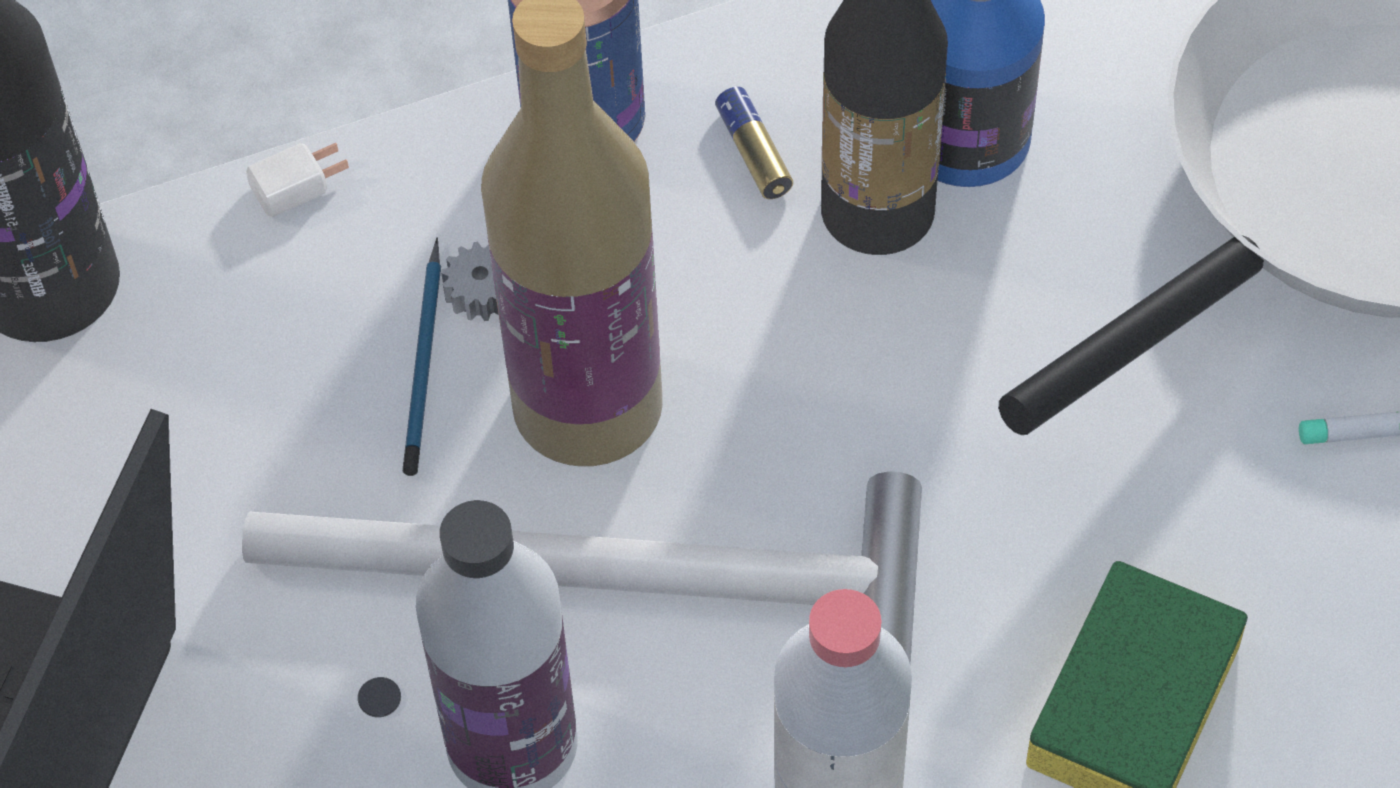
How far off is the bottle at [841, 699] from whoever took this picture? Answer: about 4.1 ft
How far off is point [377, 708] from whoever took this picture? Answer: about 4.6 ft
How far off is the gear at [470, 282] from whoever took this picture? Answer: about 5.0 ft
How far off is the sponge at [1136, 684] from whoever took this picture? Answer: about 4.5 ft
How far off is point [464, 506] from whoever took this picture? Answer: about 4.1 ft
